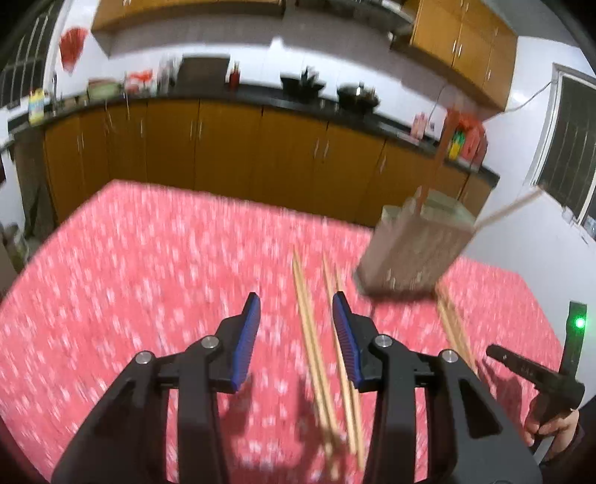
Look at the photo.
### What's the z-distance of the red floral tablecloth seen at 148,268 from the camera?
approx. 24.0 cm

